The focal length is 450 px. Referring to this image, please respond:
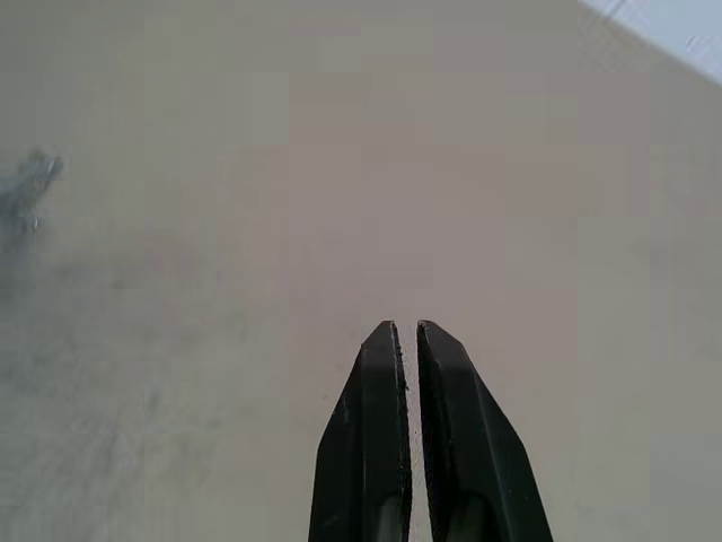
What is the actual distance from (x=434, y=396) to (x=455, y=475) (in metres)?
0.016

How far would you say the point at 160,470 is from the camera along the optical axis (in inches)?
6.72

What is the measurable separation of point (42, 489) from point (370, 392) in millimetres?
155

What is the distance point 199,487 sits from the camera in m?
0.170

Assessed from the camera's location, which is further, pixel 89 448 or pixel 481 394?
pixel 89 448

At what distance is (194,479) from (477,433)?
0.141 metres

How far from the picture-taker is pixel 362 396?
2.97 inches

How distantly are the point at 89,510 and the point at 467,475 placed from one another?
0.160 m

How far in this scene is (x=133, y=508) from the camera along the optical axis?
6.42 inches

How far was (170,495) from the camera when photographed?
6.59 inches

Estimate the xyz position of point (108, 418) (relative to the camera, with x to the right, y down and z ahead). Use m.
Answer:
(-0.098, 0.059, 0.175)

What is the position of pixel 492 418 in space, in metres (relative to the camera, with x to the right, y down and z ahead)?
(0.022, 0.024, 0.073)

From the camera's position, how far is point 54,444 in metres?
0.166

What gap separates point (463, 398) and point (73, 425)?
164 mm

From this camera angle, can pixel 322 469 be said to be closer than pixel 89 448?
Yes

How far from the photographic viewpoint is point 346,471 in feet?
0.215

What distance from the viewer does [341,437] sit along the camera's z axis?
0.071 metres

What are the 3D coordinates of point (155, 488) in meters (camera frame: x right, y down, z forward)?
(-0.077, 0.083, 0.168)

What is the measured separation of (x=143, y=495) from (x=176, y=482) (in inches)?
0.47

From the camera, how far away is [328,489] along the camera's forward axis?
64 mm
